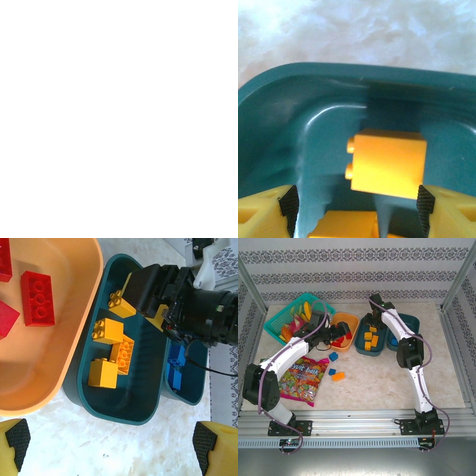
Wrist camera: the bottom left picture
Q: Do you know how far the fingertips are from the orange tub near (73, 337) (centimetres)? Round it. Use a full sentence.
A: The separation between the fingertips and the orange tub near (73, 337) measures 15 centimetres.
